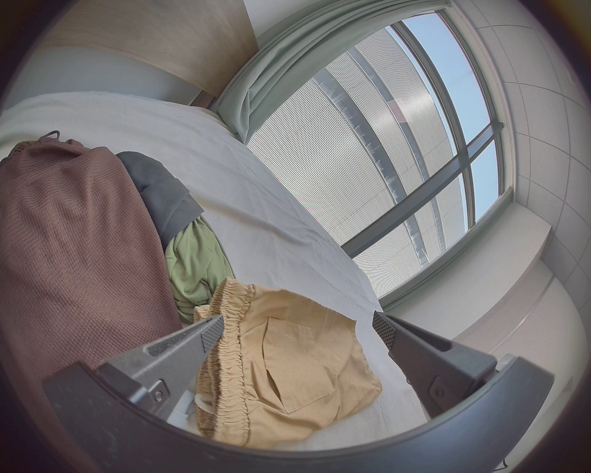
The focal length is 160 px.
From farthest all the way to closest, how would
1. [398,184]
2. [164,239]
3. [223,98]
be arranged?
1. [398,184]
2. [223,98]
3. [164,239]

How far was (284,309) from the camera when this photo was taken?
0.679 ft

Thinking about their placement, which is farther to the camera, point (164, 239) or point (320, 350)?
point (320, 350)

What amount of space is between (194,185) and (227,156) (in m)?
0.314

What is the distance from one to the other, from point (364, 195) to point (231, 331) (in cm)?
136.3

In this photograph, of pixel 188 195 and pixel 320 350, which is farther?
pixel 320 350

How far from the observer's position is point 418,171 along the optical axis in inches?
44.77

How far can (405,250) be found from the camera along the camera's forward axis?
1.480 meters

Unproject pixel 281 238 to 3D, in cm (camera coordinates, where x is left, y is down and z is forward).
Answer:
(4.1, 0.3, 47.6)

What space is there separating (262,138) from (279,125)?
14.3 centimetres

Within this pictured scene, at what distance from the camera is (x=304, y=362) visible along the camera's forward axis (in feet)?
0.691

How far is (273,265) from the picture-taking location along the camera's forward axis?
359 millimetres

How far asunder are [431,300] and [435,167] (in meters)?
1.504

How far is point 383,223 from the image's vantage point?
135.8cm

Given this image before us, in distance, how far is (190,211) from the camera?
19.5 cm

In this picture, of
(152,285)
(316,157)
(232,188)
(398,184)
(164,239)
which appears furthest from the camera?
(398,184)

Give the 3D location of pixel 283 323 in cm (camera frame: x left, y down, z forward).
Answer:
(1.7, 12.8, 21.7)

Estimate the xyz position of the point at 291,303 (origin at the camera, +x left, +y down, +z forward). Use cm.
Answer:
(0.6, 9.1, 21.2)

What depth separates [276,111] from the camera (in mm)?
855

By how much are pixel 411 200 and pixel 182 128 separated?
5.435 feet

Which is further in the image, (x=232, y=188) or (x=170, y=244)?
(x=232, y=188)

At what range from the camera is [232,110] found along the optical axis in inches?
27.77

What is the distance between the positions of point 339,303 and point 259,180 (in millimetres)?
603
